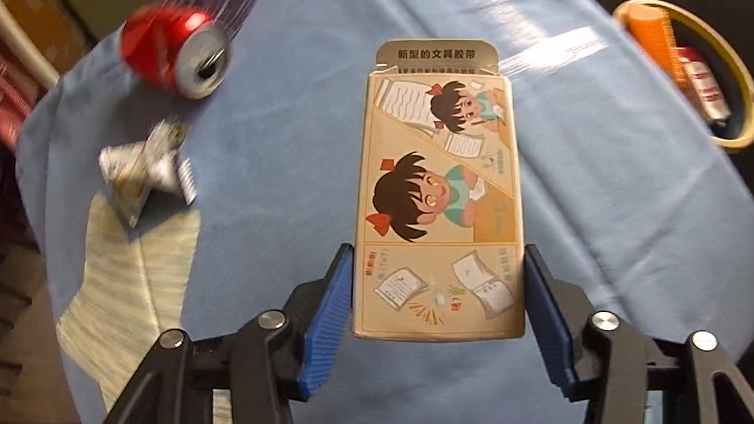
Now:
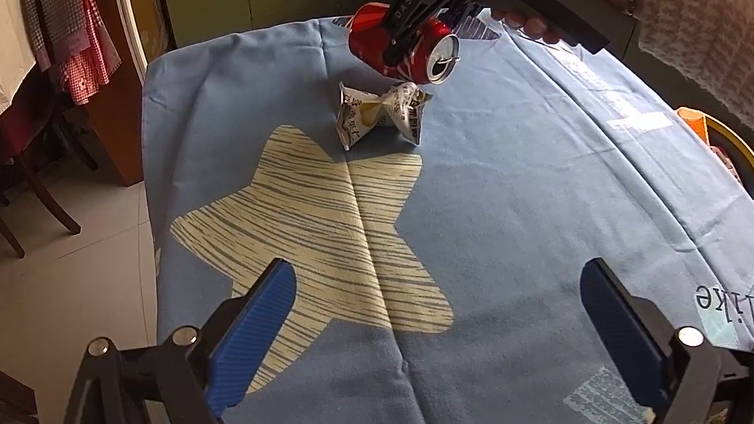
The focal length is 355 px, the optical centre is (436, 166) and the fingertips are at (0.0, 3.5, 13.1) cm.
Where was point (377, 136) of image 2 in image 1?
[158, 196]
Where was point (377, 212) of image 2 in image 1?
[166, 305]
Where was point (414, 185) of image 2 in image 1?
[193, 262]
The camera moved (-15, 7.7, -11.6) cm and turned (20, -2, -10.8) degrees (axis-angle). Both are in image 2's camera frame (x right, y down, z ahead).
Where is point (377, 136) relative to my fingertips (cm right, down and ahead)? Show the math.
Match in image 1: (158, 196)
Lens distortion: too large to triangulate
Depth by eye ≈ 31.4 cm
Right of the camera = (x - centre x) × depth / focal length = (377 - 436) × 31.4 / 355 = -5.2 cm
Down from the camera = (y - centre y) × depth / focal length = (136 - 166) × 31.4 / 355 = -2.7 cm
Offset = (right, down, depth) - fingertips = (-5.2, -2.7, 31.4) - (0.0, 3.5, 13.1) = (-5.2, -6.2, 18.3) cm
Would closing now pinch that exact spot? no
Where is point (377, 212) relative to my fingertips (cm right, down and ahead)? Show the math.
Match in image 1: (166, 305)
Lens distortion: too large to triangulate
Depth by eye ≈ 25.6 cm
Right of the camera = (x - centre x) × depth / focal length = (377 - 436) × 25.6 / 355 = -4.3 cm
Down from the camera = (y - centre y) × depth / focal length = (212 - 166) × 25.6 / 355 = 3.3 cm
Offset = (right, down, depth) - fingertips = (-4.3, 3.3, 25.6) - (0.0, 3.5, 13.1) = (-4.3, -0.2, 12.5) cm
Would closing now pinch that exact spot? no
